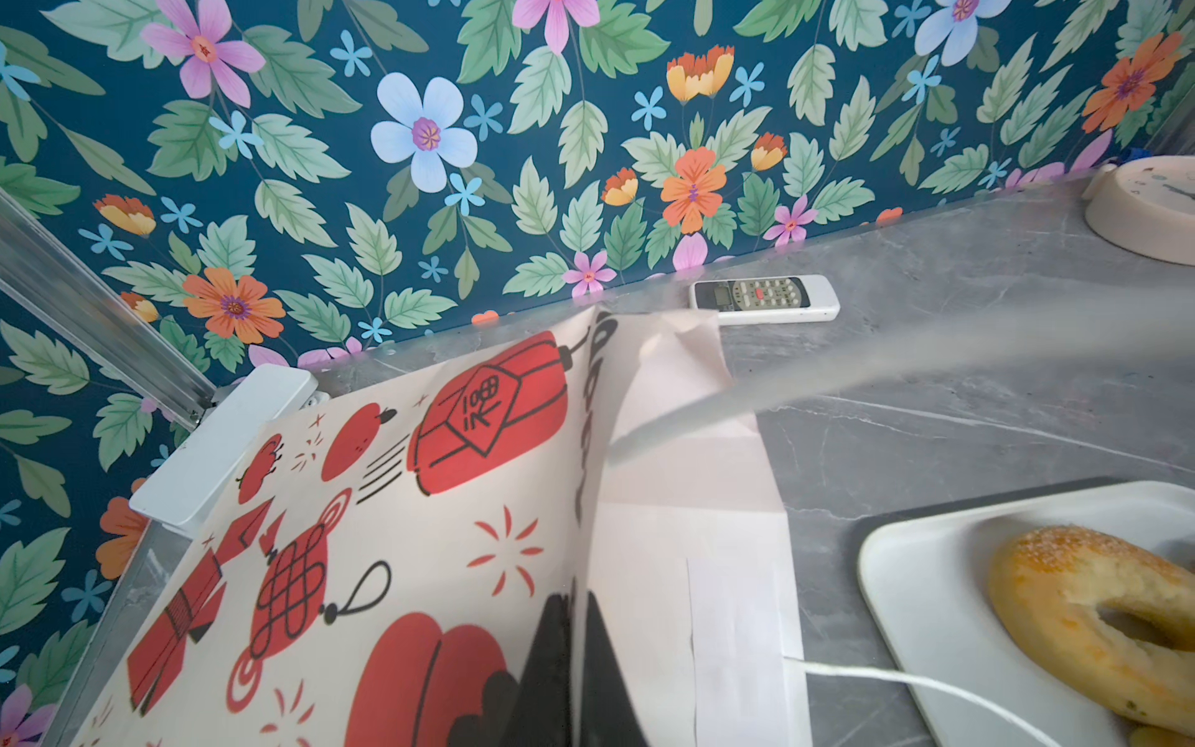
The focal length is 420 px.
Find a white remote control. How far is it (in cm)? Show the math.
Position in the image: (753, 299)
Opposite edges: (690, 304), (836, 297)
Apparent size = √((836 − 690)² + (304 − 297)²) = 146 px
Real size ≈ 13.5 cm
Depth = focal length × real size ÷ apparent size = 420 × 13.5 ÷ 146 = 38.8 cm
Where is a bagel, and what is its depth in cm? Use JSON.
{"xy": [1064, 571], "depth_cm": 21.2}
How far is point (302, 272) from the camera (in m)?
0.415
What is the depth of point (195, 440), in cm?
33.6
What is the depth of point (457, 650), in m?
0.104
